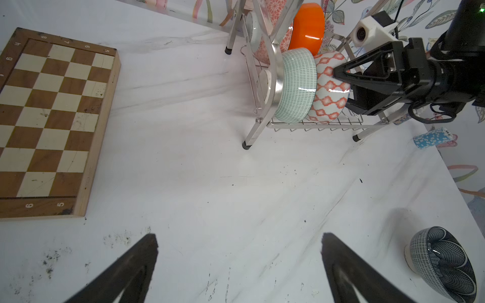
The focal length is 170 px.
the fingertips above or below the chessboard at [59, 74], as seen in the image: below
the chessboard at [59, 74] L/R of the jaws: left
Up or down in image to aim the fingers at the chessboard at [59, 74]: up
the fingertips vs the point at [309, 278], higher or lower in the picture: higher
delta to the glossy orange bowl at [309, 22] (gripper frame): right: 4.7 in, then up: 5.4 in, then forward: 11.5 in
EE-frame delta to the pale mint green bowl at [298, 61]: right: 3.2 in, then up: 3.2 in, then forward: 7.8 in
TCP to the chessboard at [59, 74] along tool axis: 7.5 in
